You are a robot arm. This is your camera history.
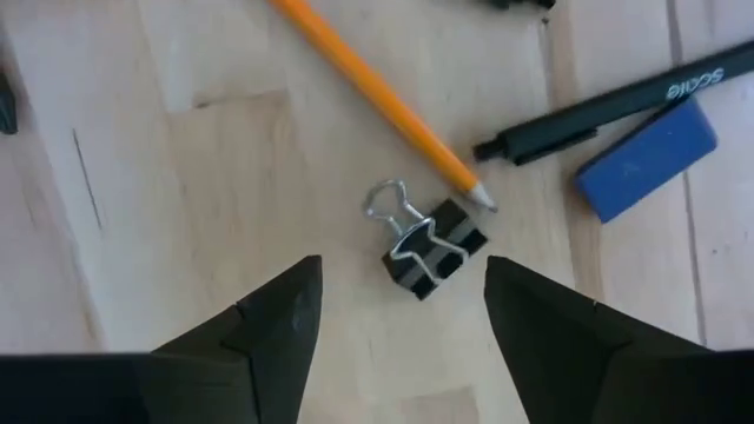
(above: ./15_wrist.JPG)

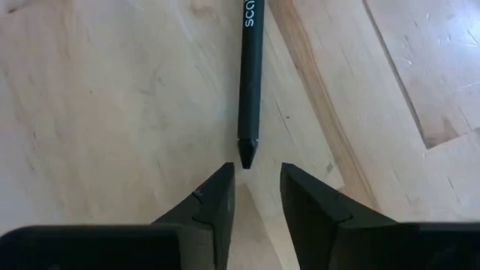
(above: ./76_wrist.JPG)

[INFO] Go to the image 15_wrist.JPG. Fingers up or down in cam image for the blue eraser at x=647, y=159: up
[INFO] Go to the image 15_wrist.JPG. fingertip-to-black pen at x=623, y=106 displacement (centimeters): right: 7, up: 4, forward: 3
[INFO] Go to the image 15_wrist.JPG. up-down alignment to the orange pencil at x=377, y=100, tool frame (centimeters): up: 5
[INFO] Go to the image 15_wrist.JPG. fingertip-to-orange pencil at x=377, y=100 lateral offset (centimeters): left: 1
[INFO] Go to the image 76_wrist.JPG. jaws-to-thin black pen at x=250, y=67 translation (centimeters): left: 1, up: 5, forward: 2
